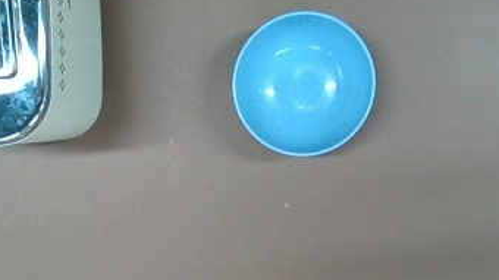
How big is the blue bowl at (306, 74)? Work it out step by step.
Real size ≈ 13.8 cm
Edge pixels: (304, 12), (304, 156)
Apparent size = 156 - 12 = 144 px
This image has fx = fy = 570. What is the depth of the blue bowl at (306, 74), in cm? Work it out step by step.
Distance from the camera = focal length * real size / apparent size = 570 * 13.8 / 144 = 54.6 cm
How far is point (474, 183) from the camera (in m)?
0.603
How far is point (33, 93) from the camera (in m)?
0.438
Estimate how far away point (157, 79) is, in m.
0.601
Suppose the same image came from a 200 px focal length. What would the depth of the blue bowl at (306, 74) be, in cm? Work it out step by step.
Distance from the camera = focal length * real size / apparent size = 200 * 13.8 / 144 = 19.2 cm
